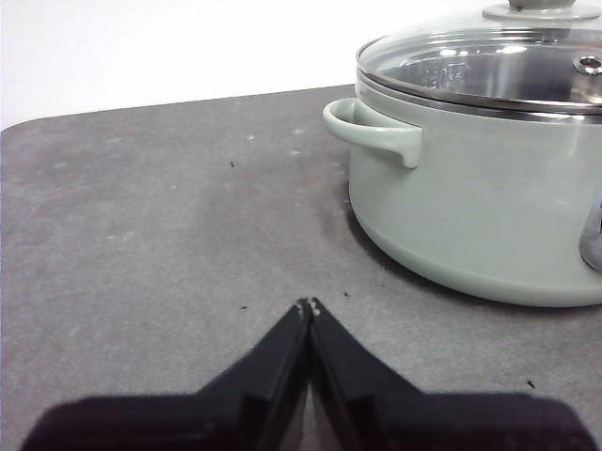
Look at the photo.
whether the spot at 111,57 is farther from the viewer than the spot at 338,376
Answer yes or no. yes
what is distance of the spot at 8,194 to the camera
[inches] about 18.7 in
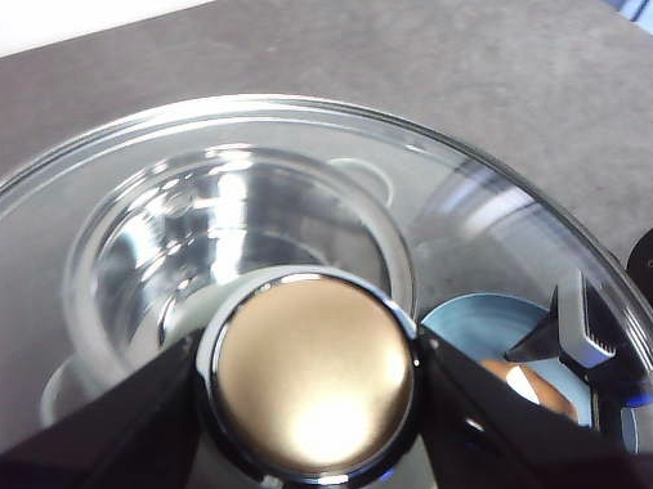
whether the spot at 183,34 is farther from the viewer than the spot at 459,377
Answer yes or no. yes
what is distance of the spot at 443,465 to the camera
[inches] about 4.5 in
